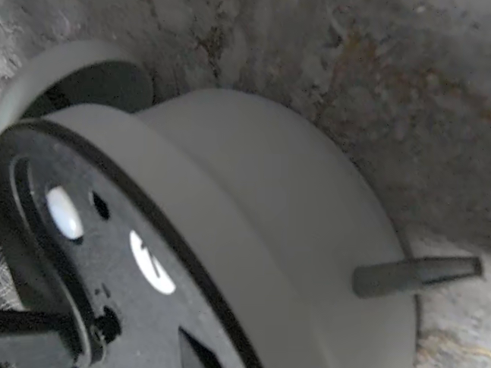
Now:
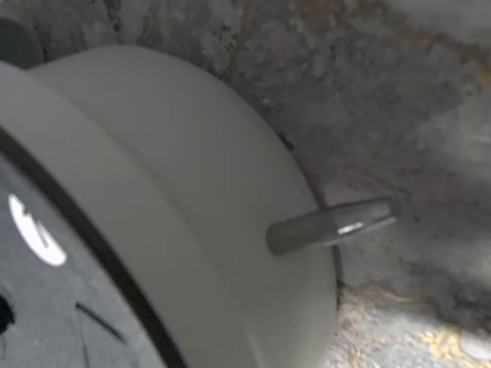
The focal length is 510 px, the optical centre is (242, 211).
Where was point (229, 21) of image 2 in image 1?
[318, 81]
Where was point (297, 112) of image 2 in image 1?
[375, 169]
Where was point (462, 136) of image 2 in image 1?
out of view
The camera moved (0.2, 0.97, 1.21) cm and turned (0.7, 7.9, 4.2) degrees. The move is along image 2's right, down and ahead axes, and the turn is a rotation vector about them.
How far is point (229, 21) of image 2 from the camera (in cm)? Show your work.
In image 1: (318, 81)
Lens distortion: small, but non-square pixels can throw off triangulation
Depth ≈ 10.4 cm
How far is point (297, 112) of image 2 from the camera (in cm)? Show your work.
In image 1: (375, 169)
Lens distortion: small, but non-square pixels can throw off triangulation
Depth ≈ 10.4 cm
